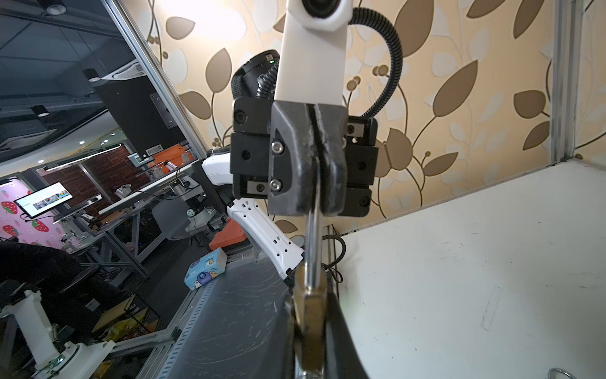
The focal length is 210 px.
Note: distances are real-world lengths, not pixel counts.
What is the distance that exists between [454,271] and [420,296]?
9.4 cm

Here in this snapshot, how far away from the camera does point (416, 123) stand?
64.2 cm

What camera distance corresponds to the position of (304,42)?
0.430 feet

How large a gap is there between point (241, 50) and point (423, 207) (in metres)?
0.745

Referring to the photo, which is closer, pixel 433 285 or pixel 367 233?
pixel 433 285

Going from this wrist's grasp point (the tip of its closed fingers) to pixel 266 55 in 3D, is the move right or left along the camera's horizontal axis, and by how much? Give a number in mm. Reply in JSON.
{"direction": "left", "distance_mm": 42}

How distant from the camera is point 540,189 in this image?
0.553m

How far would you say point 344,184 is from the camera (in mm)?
72

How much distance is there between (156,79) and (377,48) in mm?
636

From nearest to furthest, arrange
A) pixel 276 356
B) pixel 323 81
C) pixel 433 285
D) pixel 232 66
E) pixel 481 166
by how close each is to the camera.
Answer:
pixel 276 356, pixel 323 81, pixel 433 285, pixel 232 66, pixel 481 166

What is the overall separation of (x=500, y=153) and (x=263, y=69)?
0.787 meters

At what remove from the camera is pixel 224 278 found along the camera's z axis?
31.25 inches

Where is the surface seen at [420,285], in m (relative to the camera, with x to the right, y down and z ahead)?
(0.245, 0.212, 0.474)

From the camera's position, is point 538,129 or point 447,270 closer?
point 447,270

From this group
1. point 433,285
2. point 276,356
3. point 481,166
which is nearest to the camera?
point 276,356

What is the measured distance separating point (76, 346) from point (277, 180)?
981mm

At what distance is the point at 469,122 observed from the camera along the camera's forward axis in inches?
24.98

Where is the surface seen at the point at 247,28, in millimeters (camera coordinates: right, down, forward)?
(-170, -393, 571)

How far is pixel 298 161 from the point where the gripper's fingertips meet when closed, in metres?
0.061

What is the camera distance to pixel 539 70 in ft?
1.880

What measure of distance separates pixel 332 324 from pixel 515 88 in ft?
2.697

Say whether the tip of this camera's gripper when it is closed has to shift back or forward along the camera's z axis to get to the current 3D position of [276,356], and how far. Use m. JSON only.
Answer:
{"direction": "back", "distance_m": 0.033}

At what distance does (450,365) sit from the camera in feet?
1.130

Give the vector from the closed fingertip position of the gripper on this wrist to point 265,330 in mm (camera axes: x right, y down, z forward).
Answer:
(-113, 295, 439)

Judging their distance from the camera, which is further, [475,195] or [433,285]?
[475,195]

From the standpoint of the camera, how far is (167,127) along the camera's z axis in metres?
0.764

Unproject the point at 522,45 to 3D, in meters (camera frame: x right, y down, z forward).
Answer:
(0.552, -0.341, 0.553)
